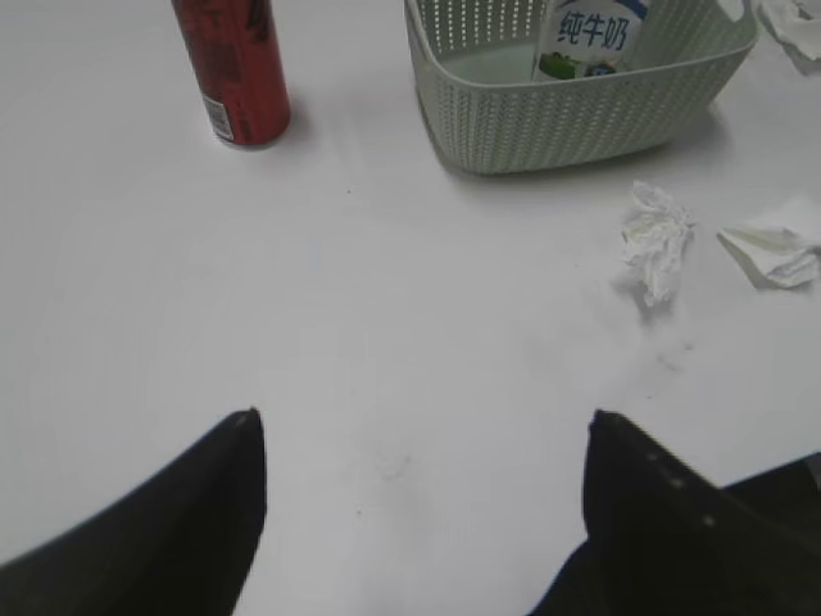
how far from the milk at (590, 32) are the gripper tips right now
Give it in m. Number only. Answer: 0.399
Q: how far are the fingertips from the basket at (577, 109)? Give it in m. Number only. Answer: 0.311
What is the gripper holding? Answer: The gripper isn't holding anything.
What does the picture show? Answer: A gripper's two dark fingers are over a white table with a red cylindrical container, a pale green basket holding a container with Chinese writing, and some crumpled white tissues.
